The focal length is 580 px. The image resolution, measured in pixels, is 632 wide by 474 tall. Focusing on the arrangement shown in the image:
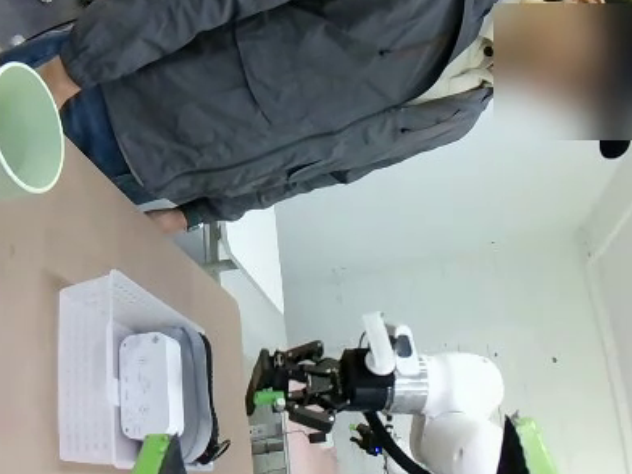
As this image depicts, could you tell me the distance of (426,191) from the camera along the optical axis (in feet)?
11.460

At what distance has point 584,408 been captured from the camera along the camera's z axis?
3396 millimetres

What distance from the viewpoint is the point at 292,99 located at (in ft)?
2.558

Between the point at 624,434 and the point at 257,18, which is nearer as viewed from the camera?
the point at 257,18

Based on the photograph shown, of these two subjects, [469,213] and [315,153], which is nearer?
[315,153]

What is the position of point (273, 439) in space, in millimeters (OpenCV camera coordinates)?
(-176, 830, 2286)

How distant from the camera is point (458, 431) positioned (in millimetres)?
750

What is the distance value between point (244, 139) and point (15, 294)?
1.309 ft

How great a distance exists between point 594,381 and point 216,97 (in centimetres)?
352.6

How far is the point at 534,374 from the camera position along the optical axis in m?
3.537

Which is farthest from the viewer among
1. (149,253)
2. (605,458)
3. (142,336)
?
(605,458)

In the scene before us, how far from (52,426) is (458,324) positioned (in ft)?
11.284

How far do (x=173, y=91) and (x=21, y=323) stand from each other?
1.252ft

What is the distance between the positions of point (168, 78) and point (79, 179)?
182mm

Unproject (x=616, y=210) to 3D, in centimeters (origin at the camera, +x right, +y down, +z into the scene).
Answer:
(191.6, -19.6, 338.4)

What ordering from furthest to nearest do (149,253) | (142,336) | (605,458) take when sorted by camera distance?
(605,458) → (149,253) → (142,336)

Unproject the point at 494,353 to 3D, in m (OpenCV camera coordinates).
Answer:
(1.166, 0.750, 3.619)

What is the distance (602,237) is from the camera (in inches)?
142.64

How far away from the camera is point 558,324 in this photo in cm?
366.8

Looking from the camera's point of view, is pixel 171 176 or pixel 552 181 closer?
pixel 171 176

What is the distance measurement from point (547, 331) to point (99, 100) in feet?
11.552

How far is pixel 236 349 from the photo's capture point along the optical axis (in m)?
1.249

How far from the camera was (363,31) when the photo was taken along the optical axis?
28.51 inches
